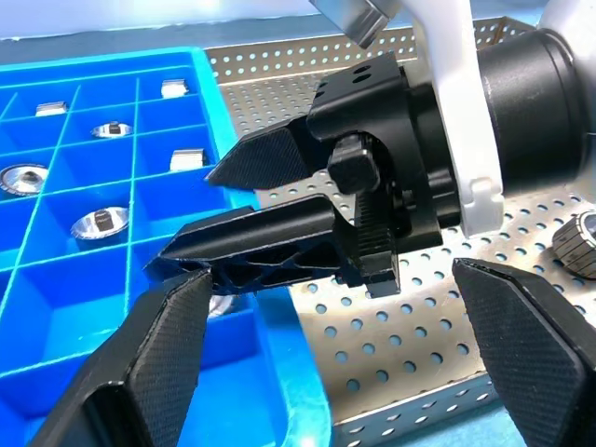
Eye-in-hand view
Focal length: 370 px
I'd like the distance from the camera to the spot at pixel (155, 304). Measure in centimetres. 8 centimetres
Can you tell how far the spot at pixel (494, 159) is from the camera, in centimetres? 9 centimetres
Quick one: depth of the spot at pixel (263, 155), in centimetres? 17 centimetres
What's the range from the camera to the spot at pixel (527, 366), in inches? 3 inches
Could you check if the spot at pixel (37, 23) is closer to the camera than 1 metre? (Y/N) Y
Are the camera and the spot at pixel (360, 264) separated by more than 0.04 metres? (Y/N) Y
